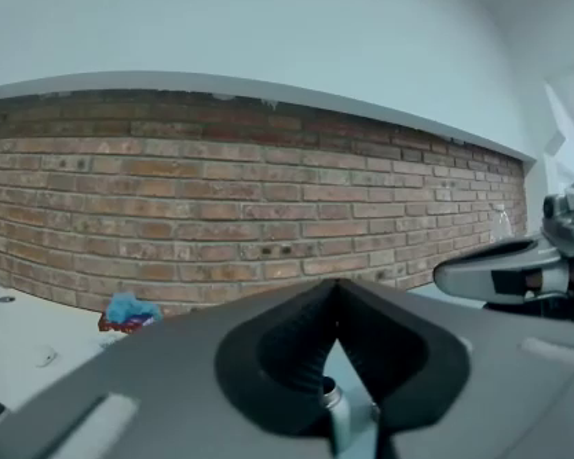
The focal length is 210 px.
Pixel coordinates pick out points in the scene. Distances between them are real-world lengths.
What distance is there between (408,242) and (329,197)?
371 millimetres

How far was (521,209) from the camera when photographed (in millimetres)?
897

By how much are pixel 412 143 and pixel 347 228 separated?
1.518ft

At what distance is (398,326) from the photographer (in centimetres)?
6.6

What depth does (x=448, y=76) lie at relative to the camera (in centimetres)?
55.4

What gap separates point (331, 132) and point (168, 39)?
1.868 ft

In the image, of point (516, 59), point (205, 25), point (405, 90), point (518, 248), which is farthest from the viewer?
point (516, 59)

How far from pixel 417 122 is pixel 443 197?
1.221 feet

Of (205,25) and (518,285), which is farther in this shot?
(205,25)

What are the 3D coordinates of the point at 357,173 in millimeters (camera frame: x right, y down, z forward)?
(237, -188, 658)

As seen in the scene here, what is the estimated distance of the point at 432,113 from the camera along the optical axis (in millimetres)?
550

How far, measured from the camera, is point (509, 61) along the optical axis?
2.223 ft

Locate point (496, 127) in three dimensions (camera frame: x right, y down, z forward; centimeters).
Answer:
(106.9, -48.9, 63.2)

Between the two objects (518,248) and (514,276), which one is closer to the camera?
(514,276)

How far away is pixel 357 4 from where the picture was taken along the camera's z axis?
0.460 metres

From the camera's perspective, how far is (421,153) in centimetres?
70.1

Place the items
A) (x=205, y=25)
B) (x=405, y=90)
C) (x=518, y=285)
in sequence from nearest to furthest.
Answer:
(x=518, y=285)
(x=205, y=25)
(x=405, y=90)

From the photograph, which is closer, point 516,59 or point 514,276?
point 514,276

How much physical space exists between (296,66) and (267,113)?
0.174 m

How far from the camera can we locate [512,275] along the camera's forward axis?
0.288 feet

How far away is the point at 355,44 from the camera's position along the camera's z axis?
18.86 inches

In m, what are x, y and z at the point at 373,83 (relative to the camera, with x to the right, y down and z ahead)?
(0.257, -0.459, 0.502)

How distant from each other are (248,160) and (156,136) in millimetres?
287
